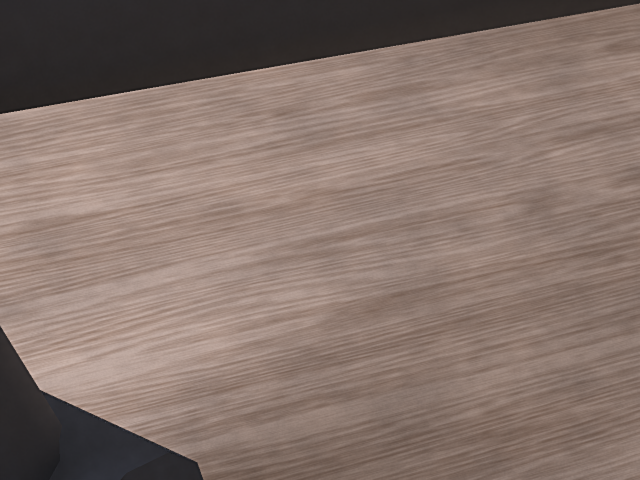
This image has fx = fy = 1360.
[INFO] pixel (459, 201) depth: 73.5 cm
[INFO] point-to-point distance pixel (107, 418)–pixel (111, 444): 20.6 cm
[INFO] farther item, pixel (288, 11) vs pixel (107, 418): Pixel (107, 418)
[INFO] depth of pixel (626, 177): 75.3 cm
